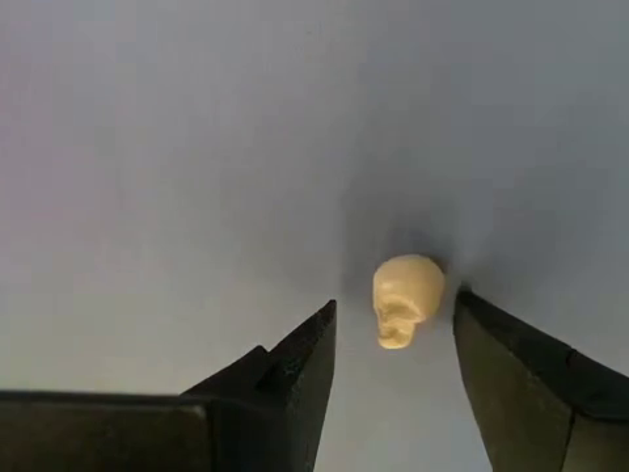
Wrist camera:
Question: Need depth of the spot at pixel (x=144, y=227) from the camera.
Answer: 114 mm.

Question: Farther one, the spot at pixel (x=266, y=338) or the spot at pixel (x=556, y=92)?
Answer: The spot at pixel (x=266, y=338).

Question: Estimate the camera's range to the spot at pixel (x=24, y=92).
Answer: 106 mm.

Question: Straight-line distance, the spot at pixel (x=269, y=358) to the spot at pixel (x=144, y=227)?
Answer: 62 mm.

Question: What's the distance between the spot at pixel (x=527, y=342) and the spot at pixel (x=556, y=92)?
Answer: 47 mm.

